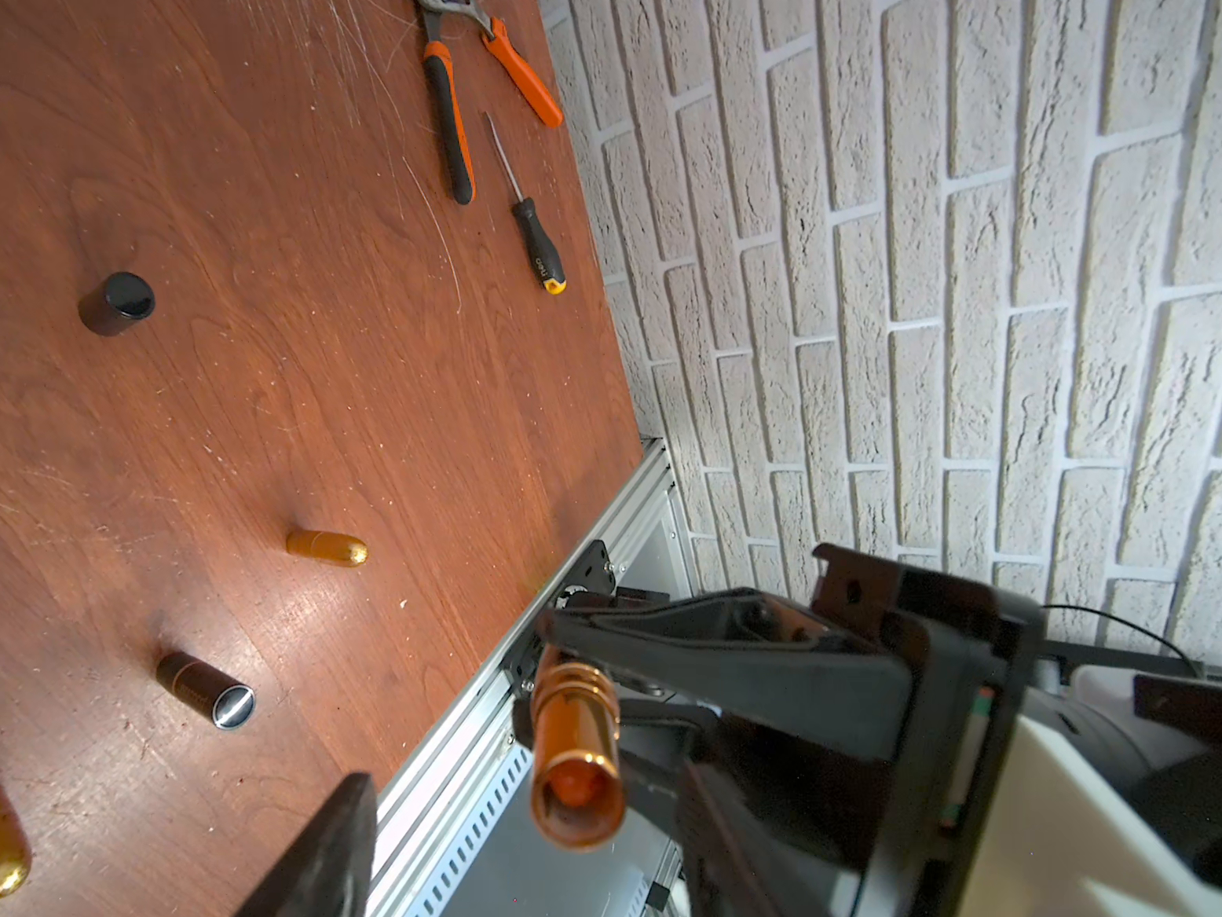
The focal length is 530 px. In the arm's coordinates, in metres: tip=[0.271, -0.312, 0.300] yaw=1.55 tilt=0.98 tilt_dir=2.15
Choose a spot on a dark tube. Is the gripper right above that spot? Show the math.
Dark tube: pixel (199, 687)
Spot straight below the gripper: (534, 784)
Gap right in the image ~ 0.026 m (as if seen from straight overhead; perspective puts the point's pixel left of the landing spot)
Gap up in the image ~ -0.038 m (as if seen from straight overhead; perspective puts the point's pixel above the landing spot)
Image right, in the arm's axes = (cos(yaw), sin(yaw)) = (cos(1.55), sin(1.55)) = (0.021, 1.000)
Image up, in the arm's axes = (-sin(yaw), cos(yaw)) = (-1.000, 0.021)
Move = gap right * image right + gap up * image up = 0.026 * (0.021, 1.000) + (-0.038) * (-1.000, 0.021) = (0.039, 0.025) m
New position = tip + move = (0.271, -0.312) + (0.039, 0.025) = (0.310, -0.287) m
Length of the move = sqrt(0.039**2 + 0.025**2) = 0.046 m
Lined up (within 0.02 m)? 0.046 >= 0.02, so no
